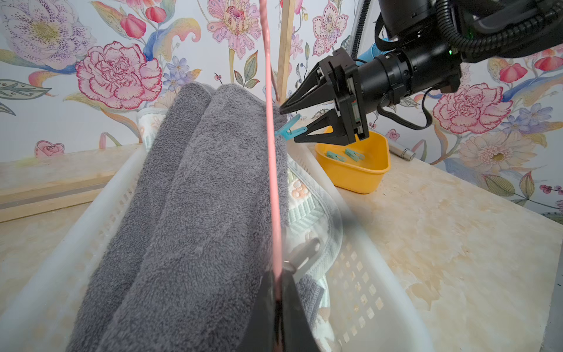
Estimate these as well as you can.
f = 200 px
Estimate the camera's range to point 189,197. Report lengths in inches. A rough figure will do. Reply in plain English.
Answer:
Roughly 7 inches.
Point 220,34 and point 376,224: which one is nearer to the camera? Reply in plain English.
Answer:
That's point 376,224.
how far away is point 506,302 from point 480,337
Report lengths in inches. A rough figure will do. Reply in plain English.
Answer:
approx 3 inches
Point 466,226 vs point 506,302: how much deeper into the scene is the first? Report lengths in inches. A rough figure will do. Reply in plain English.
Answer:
Point 466,226 is 5 inches farther back.
